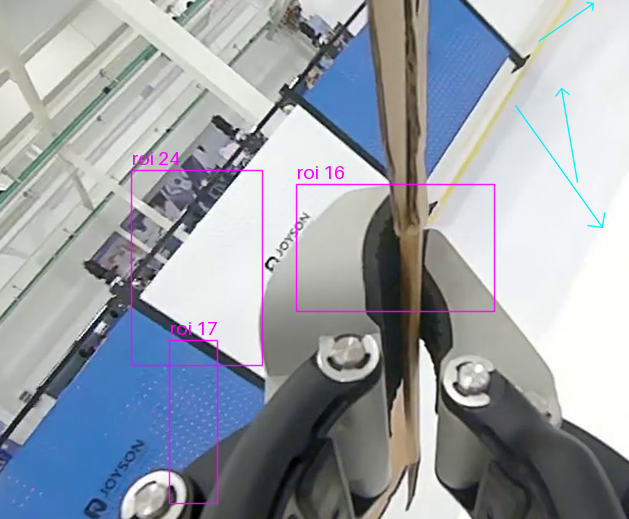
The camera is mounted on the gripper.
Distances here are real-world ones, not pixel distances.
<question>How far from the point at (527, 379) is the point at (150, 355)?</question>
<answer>Straight line: 2.92 metres.</answer>
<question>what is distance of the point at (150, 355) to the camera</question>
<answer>Roughly 2.85 metres.</answer>
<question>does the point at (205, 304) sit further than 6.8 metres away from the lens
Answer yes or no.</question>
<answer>No</answer>
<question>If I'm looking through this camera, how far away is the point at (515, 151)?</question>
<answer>It's about 2.83 metres away.</answer>
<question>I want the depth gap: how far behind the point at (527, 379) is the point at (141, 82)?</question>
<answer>Approximately 5.42 metres.</answer>
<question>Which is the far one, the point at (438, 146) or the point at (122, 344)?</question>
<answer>The point at (438, 146), I'd say.</answer>
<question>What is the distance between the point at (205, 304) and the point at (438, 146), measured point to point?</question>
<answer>Looks like 1.78 metres.</answer>
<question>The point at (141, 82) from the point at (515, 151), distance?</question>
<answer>Straight line: 4.07 metres.</answer>
